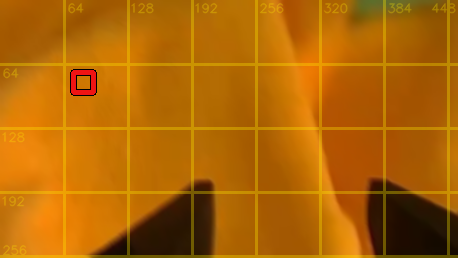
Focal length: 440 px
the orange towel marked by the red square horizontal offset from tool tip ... 2.7 inches left
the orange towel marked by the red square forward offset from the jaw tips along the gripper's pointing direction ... 2.0 inches
